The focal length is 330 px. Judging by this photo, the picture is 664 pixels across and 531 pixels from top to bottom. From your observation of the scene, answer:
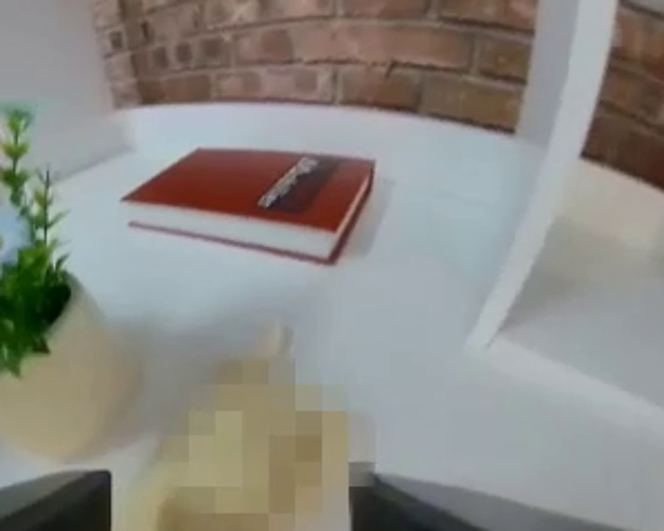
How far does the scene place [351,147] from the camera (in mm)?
446

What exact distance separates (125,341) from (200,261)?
11.0 cm

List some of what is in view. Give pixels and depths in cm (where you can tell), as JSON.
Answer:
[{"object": "cloth", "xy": [216, 523]}, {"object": "pot", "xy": [58, 376], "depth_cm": 13.0}]

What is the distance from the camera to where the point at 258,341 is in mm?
234

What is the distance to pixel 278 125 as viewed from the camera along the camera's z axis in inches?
18.53

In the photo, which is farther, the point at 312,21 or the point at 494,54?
the point at 312,21

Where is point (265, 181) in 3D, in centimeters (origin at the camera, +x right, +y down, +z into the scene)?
(-6.8, -9.2, 35.8)

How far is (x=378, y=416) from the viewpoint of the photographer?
19.6cm

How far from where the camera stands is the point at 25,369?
114 mm

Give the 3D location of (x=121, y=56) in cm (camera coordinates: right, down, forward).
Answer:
(-41.7, -47.5, 58.2)

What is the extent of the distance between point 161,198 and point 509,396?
1.188 feet

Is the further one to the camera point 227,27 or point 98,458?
point 227,27

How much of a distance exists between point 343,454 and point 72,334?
16.5cm

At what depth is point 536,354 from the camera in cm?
22.8

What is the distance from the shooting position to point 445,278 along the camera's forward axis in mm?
302

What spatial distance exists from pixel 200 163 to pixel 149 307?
23.1cm

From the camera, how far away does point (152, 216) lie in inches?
13.23

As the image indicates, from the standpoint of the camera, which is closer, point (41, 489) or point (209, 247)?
point (41, 489)
